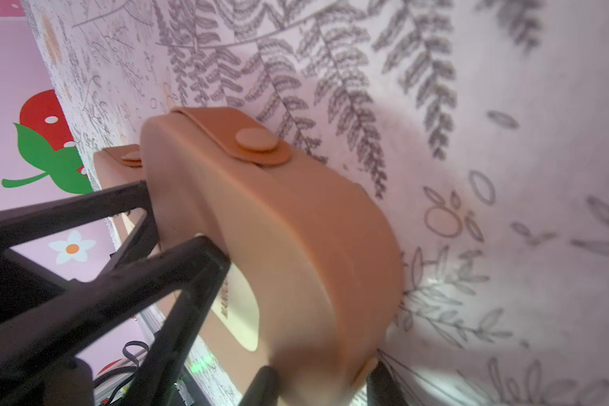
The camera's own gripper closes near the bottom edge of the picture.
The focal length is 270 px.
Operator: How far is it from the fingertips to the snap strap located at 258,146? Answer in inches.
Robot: approx. 3 in
